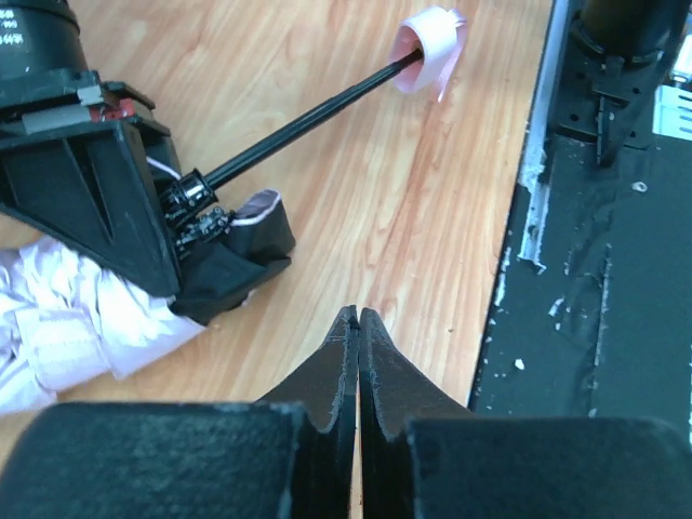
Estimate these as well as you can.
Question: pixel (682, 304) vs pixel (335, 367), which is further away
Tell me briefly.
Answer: Pixel (682, 304) is further away.

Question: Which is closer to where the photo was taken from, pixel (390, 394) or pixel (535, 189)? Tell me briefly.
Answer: Pixel (390, 394) is closer.

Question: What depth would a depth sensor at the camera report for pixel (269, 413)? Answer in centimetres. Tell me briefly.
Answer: Close to 4 centimetres.

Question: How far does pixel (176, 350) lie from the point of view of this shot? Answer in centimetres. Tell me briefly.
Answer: Estimated at 26 centimetres.

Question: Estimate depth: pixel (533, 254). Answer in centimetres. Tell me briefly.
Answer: It's roughly 29 centimetres from the lens.

